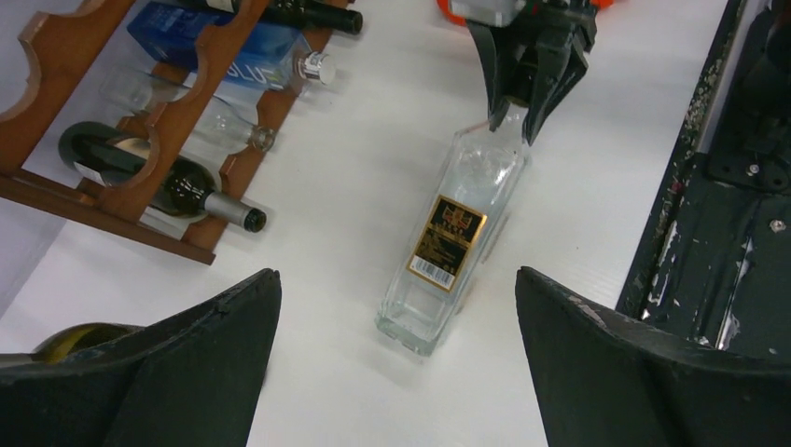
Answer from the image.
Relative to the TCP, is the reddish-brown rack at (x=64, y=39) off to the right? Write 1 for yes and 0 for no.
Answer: 0
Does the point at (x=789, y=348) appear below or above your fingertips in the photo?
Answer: Below.
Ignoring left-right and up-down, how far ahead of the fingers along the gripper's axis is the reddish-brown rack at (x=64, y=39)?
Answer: 216 millimetres.
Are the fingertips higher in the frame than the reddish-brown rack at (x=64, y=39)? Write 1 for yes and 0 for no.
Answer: 0.
